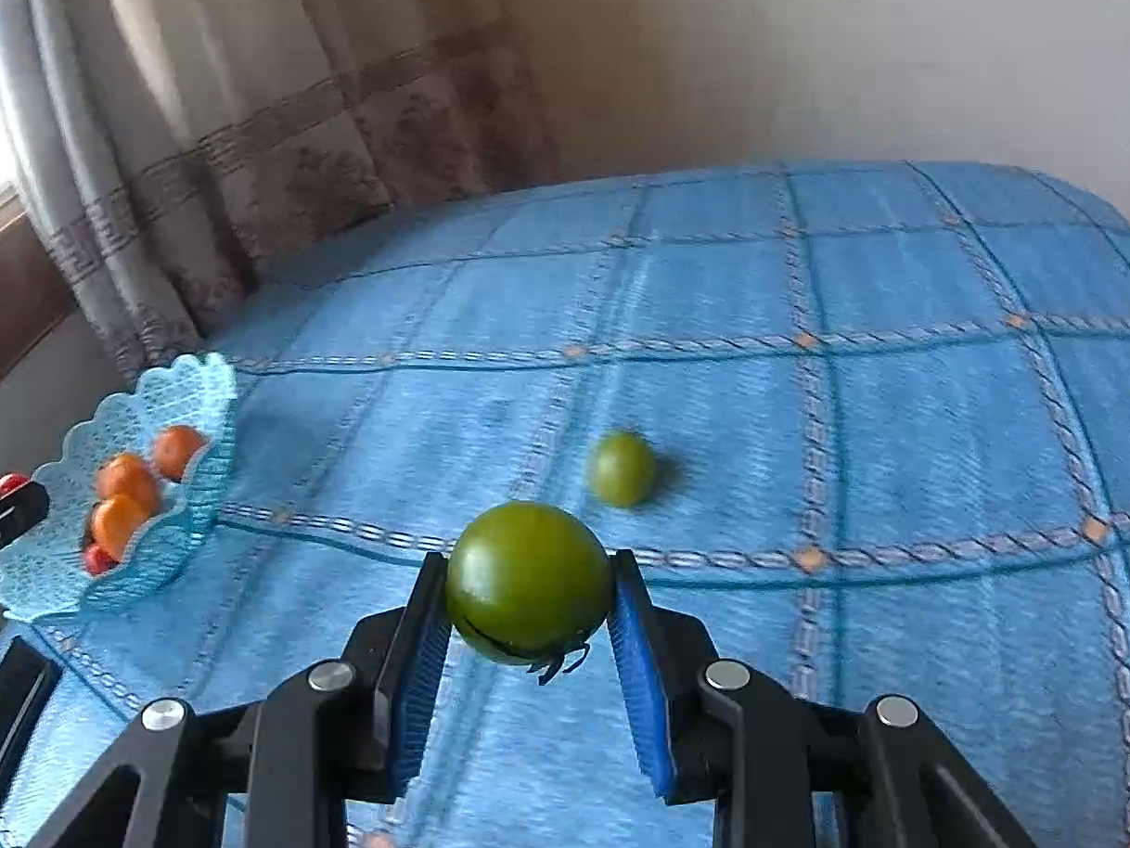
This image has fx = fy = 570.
nearest to cam (the green tomato seen at (526, 570)|the blue checked bedspread seen at (975, 460)): the green tomato
width of the green tomato seen at (526, 570): 32 millimeters
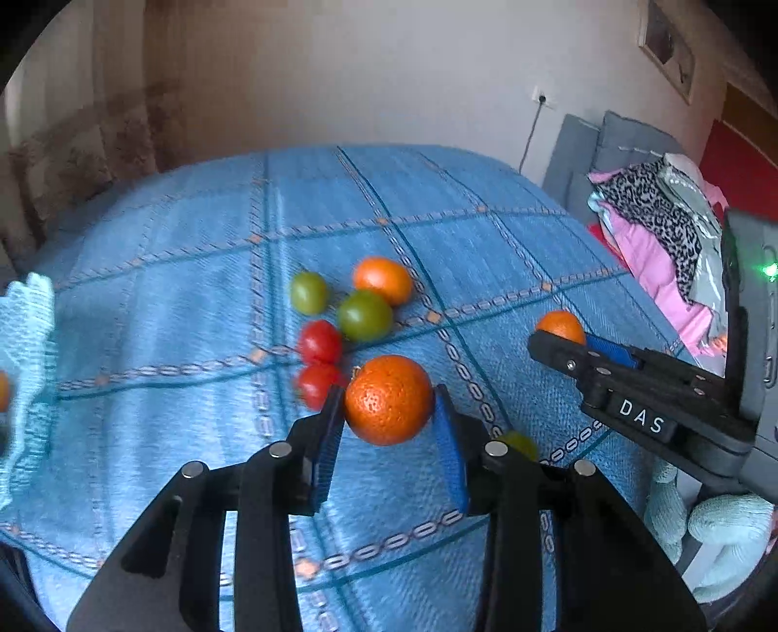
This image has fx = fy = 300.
nearest to cam (the orange fruit seen at (390, 395)|the red tomato seen at (320, 343)): the orange fruit
width of the orange fruit seen at (390, 395): 34 millimeters
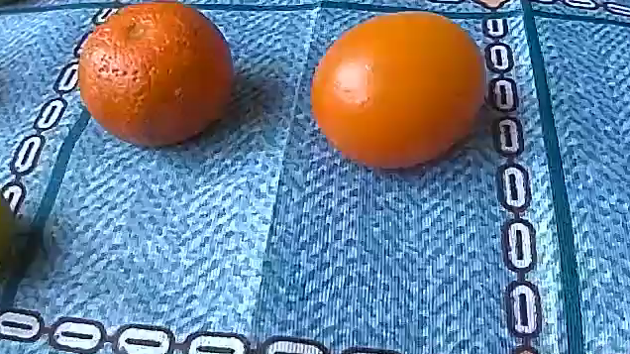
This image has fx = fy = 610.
width of the largest orange seen at (400, 87): 39 millimeters
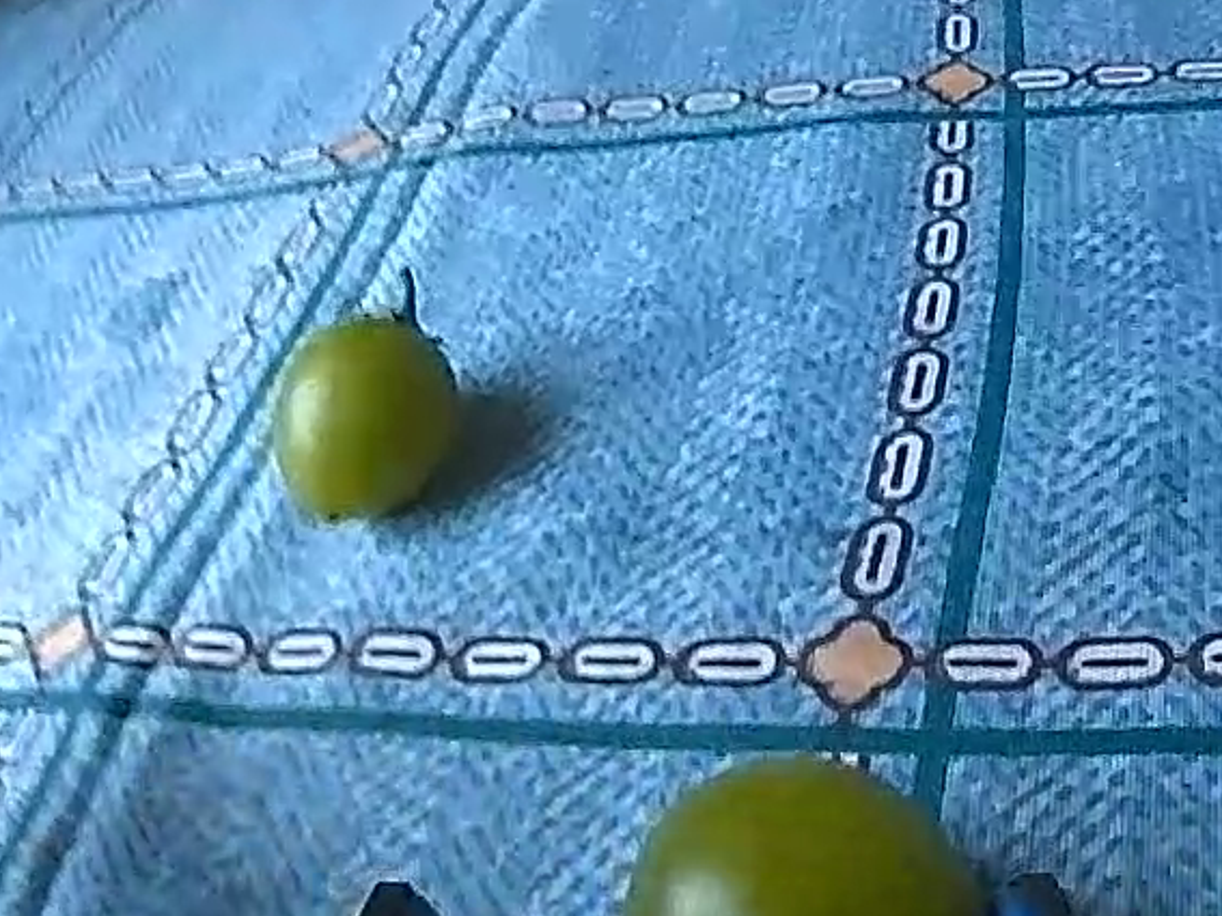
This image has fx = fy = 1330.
width of the small green tomato seen at (360, 408): 29 millimeters
